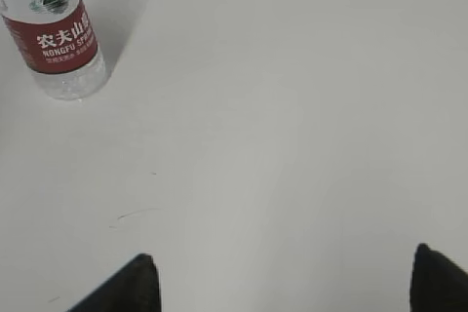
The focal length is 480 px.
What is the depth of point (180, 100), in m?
0.450
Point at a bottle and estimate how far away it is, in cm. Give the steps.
Position in the image: (58, 36)
Endpoints: (14, 41), (84, 5)
Apparent size = sqrt((84 - 14)**2 + (41 - 5)**2) = 79 px
Physical size ~ 6.3 cm
Depth = focal length * physical size / apparent size = 480 * 6.3 / 79 = 38.3 cm
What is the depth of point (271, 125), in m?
0.440
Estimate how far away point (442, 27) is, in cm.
53.2
